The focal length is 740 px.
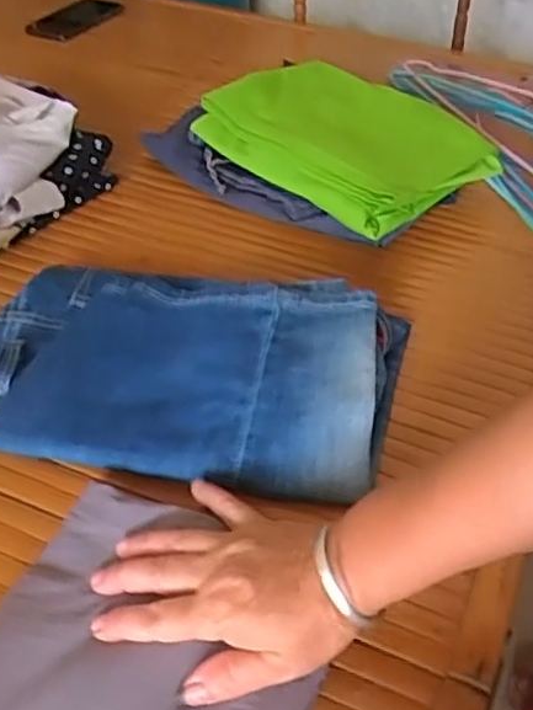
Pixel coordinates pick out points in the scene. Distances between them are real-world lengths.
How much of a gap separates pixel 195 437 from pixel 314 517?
0.317ft

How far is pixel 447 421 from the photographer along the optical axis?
541mm

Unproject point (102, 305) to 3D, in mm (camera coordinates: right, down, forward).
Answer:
(-129, -40, 612)

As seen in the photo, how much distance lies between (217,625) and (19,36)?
3.245ft

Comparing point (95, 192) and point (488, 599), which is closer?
point (488, 599)

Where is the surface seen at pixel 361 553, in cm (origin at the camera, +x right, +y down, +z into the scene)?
(4.9, 10.0, 37.0)

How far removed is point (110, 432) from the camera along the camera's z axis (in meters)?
0.518

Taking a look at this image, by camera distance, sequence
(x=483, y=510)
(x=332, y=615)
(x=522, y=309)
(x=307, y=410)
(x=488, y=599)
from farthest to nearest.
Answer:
1. (x=522, y=309)
2. (x=307, y=410)
3. (x=488, y=599)
4. (x=332, y=615)
5. (x=483, y=510)

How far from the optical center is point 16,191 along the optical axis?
0.700 meters

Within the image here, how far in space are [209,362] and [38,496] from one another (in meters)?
0.146

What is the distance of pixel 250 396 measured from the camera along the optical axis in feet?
1.698

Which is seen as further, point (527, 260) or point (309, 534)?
point (527, 260)

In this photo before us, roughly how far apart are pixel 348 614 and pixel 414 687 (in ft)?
0.226

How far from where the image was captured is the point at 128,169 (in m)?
0.843

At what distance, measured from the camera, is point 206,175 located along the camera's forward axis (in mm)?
789

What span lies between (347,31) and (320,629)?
1022mm

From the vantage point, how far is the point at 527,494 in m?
0.317

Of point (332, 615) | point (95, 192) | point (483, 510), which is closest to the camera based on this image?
point (483, 510)

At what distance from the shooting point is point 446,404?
0.554 m

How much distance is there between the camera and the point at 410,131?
0.768 metres

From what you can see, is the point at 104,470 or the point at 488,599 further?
the point at 104,470

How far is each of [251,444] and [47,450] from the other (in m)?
0.139

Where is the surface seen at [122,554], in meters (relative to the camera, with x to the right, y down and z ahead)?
(-0.082, 0.117, 0.446)
